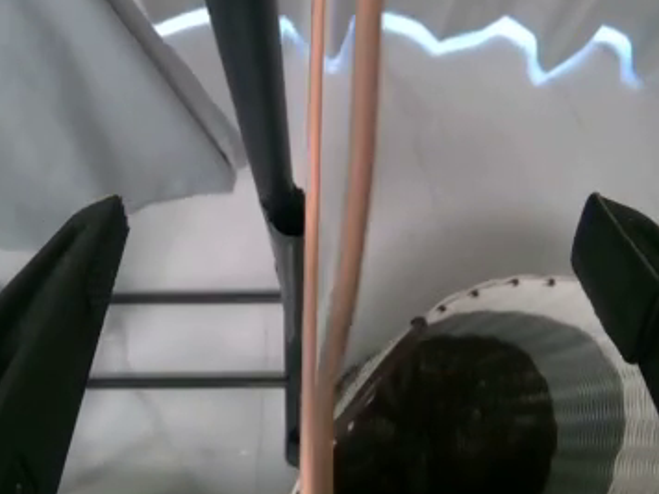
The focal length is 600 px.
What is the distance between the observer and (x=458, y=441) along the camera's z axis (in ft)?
3.289

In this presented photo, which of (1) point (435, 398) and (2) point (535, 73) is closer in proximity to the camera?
(1) point (435, 398)

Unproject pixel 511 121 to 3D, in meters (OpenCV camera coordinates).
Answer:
(0.353, -0.247, 1.173)

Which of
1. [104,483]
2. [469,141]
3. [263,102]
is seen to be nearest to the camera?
[263,102]

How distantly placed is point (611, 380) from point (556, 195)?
461 millimetres

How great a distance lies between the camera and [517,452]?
94.2cm

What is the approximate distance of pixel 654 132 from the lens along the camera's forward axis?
1183mm

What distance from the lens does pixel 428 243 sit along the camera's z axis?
110.1 centimetres

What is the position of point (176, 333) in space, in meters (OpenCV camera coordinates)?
(-0.269, 0.151, 1.045)

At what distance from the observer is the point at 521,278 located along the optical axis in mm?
614

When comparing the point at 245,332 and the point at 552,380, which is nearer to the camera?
the point at 552,380

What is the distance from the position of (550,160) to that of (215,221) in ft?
2.120

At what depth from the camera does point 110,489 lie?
3.217ft

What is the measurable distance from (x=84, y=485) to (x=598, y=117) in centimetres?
115.6

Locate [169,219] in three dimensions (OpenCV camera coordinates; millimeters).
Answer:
(-297, -53, 1091)

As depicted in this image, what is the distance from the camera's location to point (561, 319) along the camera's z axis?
0.751m

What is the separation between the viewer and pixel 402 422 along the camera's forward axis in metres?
1.017

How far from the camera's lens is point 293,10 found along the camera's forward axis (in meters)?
1.068

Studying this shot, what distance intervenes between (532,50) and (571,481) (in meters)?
0.815

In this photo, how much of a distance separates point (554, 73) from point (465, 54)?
181mm

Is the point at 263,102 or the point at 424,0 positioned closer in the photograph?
the point at 263,102

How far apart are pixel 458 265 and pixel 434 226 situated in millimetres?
83

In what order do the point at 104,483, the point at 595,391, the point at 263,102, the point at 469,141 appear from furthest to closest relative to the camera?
the point at 469,141, the point at 104,483, the point at 595,391, the point at 263,102
